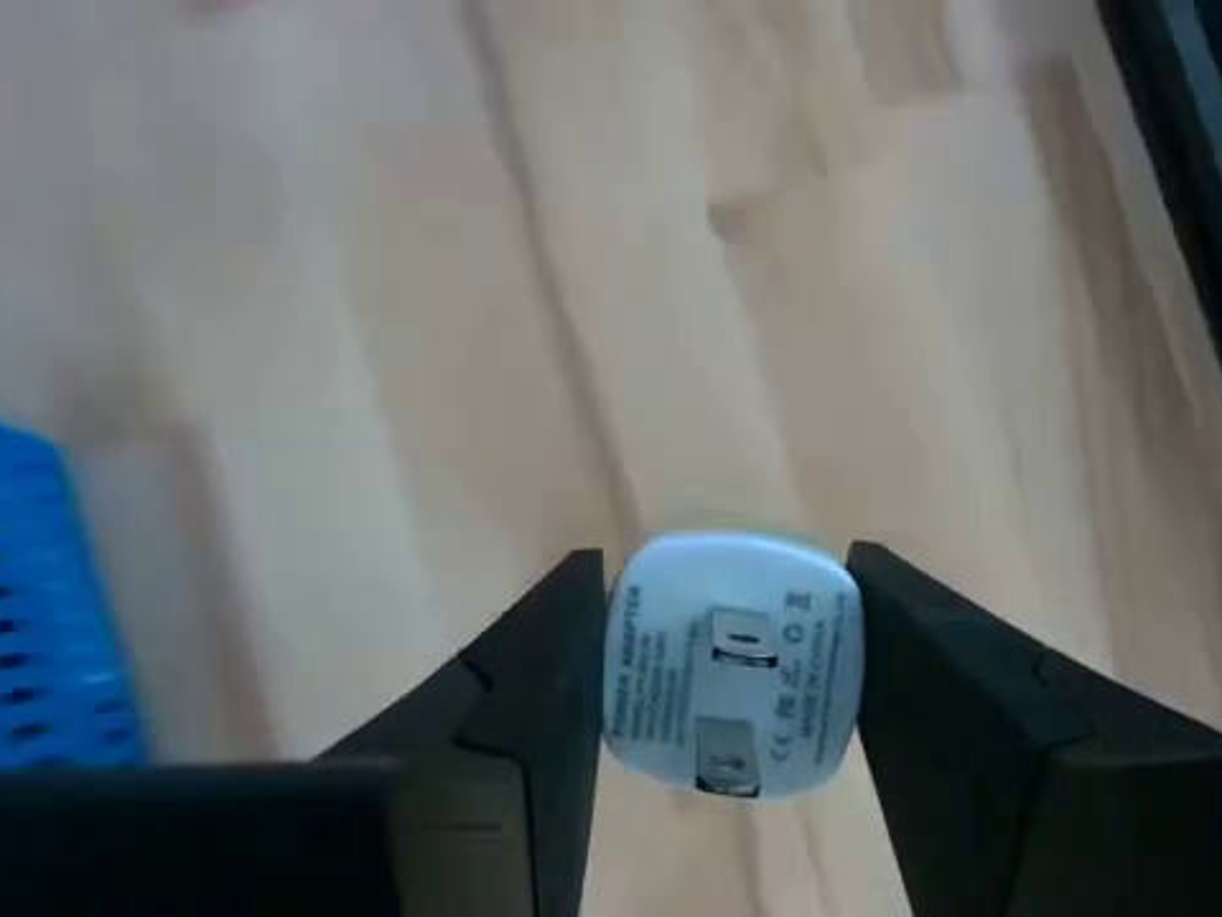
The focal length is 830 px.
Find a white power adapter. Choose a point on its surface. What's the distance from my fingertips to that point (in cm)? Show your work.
Where the fingertips would meet: at (741, 592), depth ≈ 10.9 cm
White power adapter: at (729, 668), depth ≈ 9.2 cm
Ahead = object depth - fingertip depth = 9.2 - 10.9 = -1.7 cm
Right of the fingertips ≈ -0.3 cm
Down from the fingertips ≈ 0.6 cm
Distance = √(ahead² + right² + down²) = √((-1.7)² + (-0.3)² + 0.6²) = 1.8 cm
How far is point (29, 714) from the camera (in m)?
0.159
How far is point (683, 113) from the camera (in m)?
0.189
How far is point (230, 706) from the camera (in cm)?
19.5
